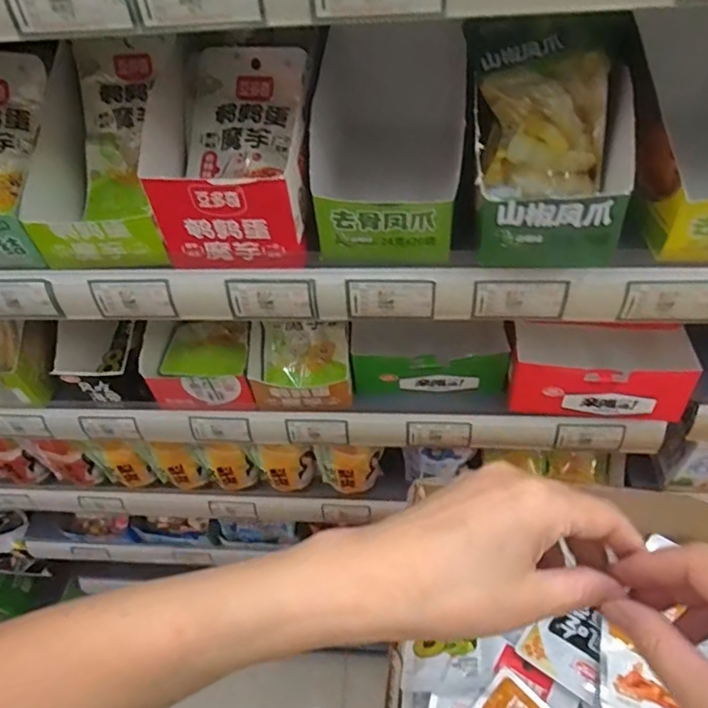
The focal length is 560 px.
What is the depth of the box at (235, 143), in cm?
40.5
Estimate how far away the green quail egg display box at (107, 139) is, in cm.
42.8
